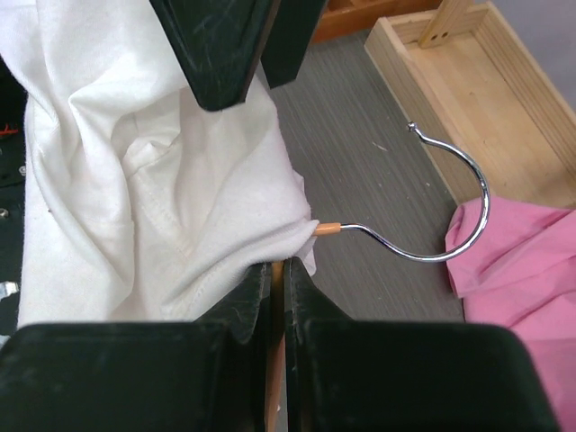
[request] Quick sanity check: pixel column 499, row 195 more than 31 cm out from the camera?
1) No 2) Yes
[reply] 2
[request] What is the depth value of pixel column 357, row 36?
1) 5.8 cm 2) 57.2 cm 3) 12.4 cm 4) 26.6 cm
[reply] 2
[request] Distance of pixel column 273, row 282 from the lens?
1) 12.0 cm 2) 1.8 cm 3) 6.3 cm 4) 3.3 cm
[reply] 1
